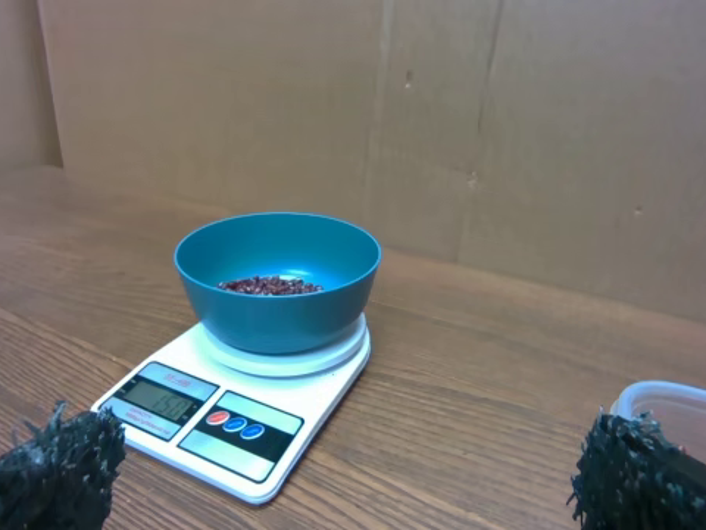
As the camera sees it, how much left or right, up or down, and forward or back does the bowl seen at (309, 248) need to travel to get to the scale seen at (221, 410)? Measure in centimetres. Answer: 4.9 centimeters left, 11.9 centimeters down, 13.5 centimeters back.
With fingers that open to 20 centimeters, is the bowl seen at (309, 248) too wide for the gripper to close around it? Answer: No.
